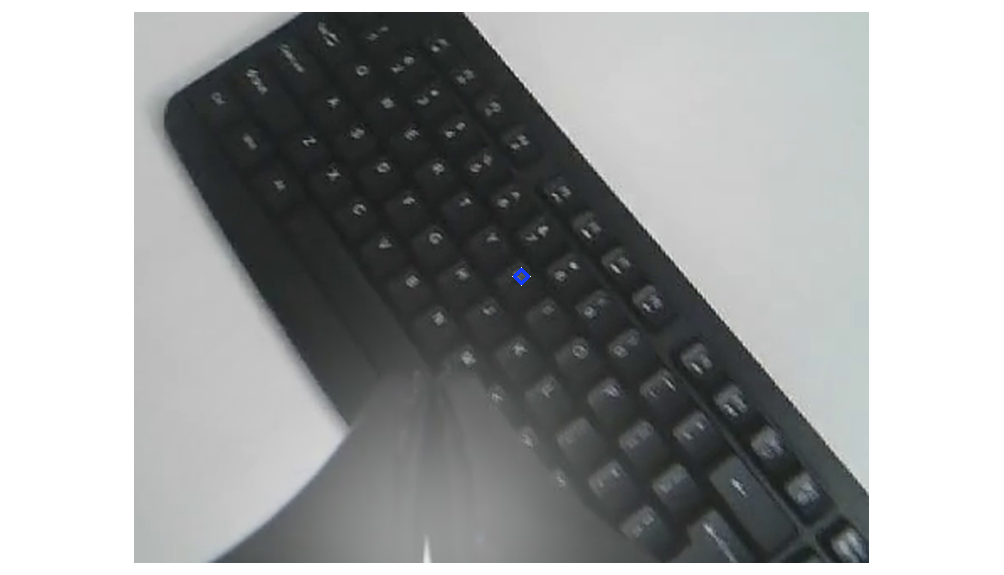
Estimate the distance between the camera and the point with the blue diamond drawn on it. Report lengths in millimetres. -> 335 mm
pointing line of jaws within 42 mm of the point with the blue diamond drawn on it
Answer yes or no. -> No
